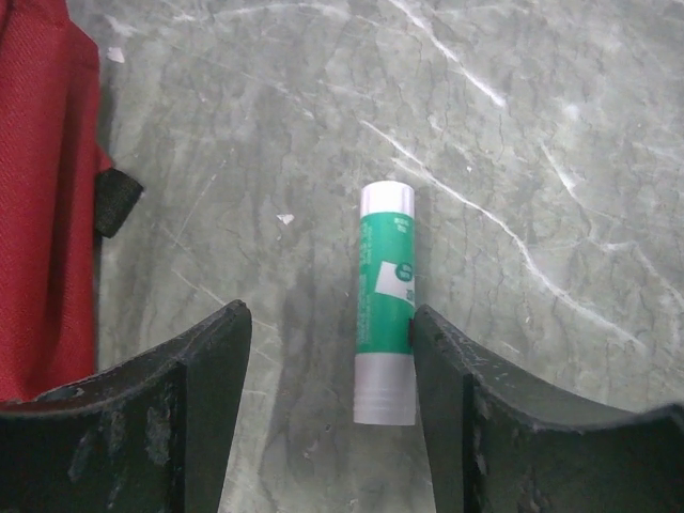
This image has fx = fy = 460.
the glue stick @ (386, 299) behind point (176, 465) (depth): 6.0 cm
